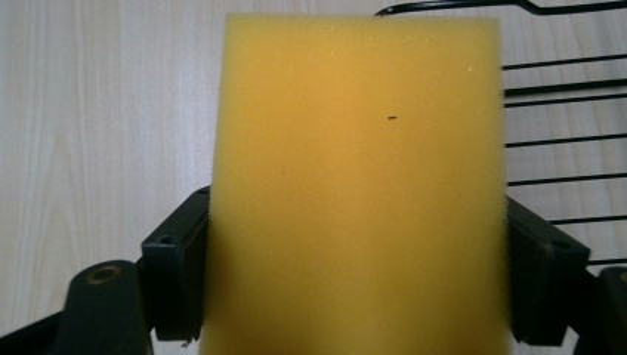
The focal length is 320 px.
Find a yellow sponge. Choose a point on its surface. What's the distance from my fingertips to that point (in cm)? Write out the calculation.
Where the fingertips would meet: at (338, 196), depth ≈ 11.2 cm
Yellow sponge: at (358, 227), depth ≈ 6.7 cm
Ahead = object depth − fingertip depth = 6.7 − 11.2 = -4.5 cm
Right of the fingertips ≈ 0.1 cm
Down from the fingertips ≈ 0.4 cm
Distance = √(ahead² + right² + down²) = √((-4.5)² + 0.1² + 0.4²) = 4.5 cm
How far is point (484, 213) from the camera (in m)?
0.069
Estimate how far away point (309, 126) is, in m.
0.068
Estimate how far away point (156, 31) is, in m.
0.192
